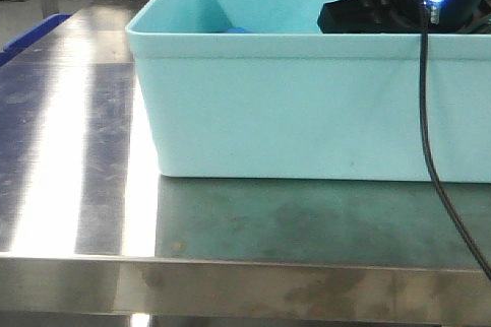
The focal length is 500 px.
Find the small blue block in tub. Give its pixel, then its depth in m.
(233, 28), 0.514 m
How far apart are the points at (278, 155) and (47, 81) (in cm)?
69.3
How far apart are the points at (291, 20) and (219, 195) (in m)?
0.238
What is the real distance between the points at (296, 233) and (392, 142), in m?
0.089
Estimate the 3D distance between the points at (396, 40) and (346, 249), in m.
0.149
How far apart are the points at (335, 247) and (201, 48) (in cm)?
16.3
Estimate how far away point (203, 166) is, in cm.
31.5
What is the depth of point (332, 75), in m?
0.285
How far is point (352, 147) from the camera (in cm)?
30.5
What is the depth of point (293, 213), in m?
0.326
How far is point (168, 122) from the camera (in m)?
0.301
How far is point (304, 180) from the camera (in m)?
0.318
